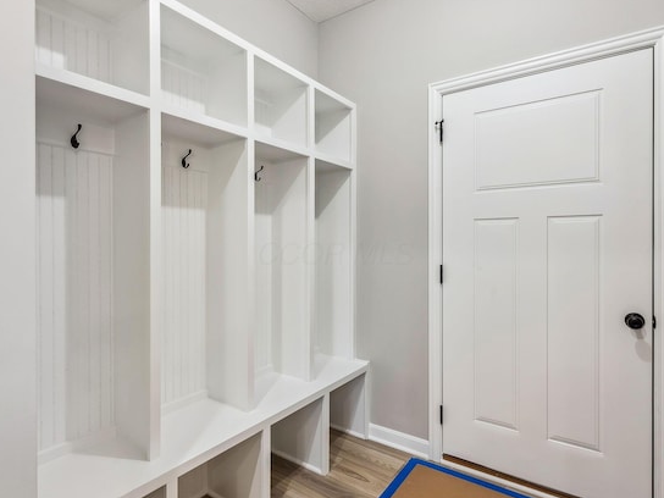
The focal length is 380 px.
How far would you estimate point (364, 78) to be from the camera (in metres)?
2.38

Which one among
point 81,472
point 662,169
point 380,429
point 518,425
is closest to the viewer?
point 81,472

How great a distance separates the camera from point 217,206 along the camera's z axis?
1.77m

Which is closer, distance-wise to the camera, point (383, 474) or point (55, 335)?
point (55, 335)

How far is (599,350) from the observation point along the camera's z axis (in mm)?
1680

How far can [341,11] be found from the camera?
246 centimetres

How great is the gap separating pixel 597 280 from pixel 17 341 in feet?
6.81

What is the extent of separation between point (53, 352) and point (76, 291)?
0.22 metres

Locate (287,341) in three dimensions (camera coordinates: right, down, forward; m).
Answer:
(-0.25, 0.52, 2.11)

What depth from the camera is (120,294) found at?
1.45 meters

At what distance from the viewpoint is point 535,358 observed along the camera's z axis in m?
1.83

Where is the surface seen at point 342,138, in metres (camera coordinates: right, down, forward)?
(0.07, -0.70, 2.41)

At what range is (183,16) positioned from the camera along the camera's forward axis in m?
1.40

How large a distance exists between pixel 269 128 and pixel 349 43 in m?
0.83

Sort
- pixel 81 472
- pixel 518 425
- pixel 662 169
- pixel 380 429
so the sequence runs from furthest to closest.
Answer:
pixel 380 429, pixel 518 425, pixel 662 169, pixel 81 472

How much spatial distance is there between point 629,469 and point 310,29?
2.97 m

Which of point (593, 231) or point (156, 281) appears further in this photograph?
point (593, 231)

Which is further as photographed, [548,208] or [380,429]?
[380,429]

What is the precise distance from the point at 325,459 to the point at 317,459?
0.15 ft

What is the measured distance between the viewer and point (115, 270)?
1.48 m

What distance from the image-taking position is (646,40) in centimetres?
157

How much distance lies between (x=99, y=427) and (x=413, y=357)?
5.14 feet

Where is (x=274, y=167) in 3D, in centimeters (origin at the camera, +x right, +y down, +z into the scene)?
(-33, -46, 214)
